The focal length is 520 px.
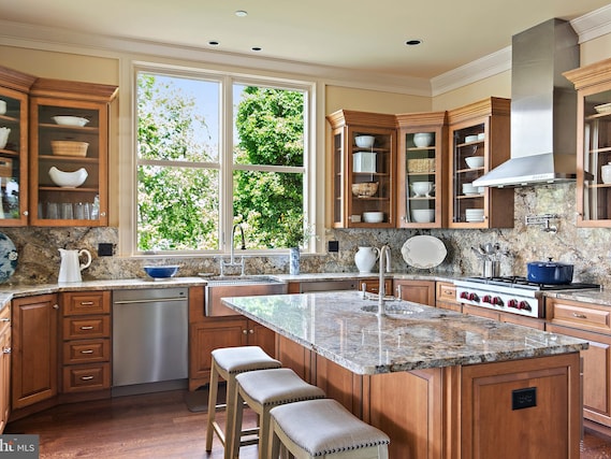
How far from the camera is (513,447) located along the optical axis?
6.20 feet

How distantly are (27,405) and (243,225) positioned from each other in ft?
7.86

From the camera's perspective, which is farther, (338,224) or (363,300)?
(338,224)

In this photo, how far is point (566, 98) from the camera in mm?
4040

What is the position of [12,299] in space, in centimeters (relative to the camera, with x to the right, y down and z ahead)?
(-198, 47, 353)

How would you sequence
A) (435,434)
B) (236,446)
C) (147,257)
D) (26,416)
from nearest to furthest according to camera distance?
(435,434) → (236,446) → (26,416) → (147,257)

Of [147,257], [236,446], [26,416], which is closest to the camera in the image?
[236,446]

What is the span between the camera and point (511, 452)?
1.88m

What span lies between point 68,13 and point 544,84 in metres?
3.77

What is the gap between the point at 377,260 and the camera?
557 cm

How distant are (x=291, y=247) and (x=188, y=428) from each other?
215cm

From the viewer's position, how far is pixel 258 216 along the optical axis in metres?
5.24

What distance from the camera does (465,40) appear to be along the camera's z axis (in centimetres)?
455

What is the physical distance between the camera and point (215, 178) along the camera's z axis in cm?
506

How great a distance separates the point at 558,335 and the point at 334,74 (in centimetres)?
395

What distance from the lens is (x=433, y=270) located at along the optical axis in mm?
5470

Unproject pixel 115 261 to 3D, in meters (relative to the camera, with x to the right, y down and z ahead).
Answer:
(-1.67, 0.28, 4.58)

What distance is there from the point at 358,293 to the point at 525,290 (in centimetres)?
129

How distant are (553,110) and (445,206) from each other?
4.56ft

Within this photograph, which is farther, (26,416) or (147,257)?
(147,257)

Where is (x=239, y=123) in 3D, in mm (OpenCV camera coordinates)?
(-647, -1051, 5148)

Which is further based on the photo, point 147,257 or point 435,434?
point 147,257

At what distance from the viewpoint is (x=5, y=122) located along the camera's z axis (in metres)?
3.94
